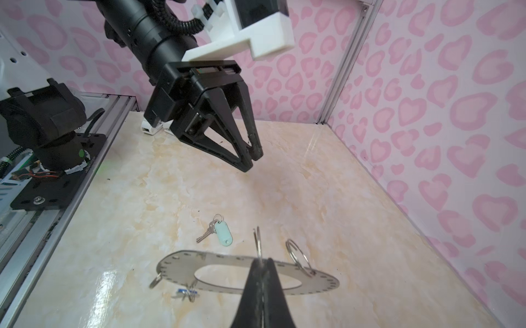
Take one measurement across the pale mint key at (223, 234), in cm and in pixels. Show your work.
Actual size: about 4.5 cm
Opposite edges: (218, 222), (228, 245)
Apparent size = sqrt((228 - 218)^2 + (245 - 222)^2) = 25 px
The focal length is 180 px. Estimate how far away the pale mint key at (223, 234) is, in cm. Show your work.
Distance from the camera = focal length * actual size / apparent size = 180 * 4.5 / 25 = 32.4 cm
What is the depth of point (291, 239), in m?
0.360
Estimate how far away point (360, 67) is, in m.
0.651
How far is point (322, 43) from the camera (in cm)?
63.9
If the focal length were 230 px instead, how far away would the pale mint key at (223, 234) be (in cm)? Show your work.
Distance from the camera = focal length * actual size / apparent size = 230 * 4.5 / 25 = 41.4 cm
